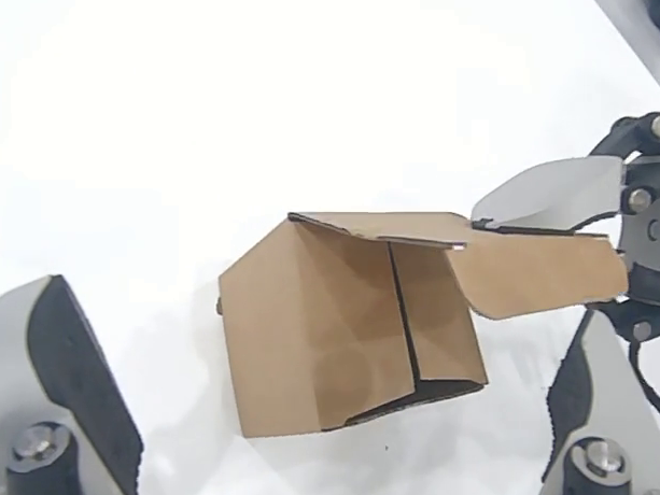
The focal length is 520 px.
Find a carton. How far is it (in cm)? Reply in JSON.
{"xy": [327, 350], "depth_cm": 18.7}
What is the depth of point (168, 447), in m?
0.225
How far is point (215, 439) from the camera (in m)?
0.236
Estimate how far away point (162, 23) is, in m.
0.284
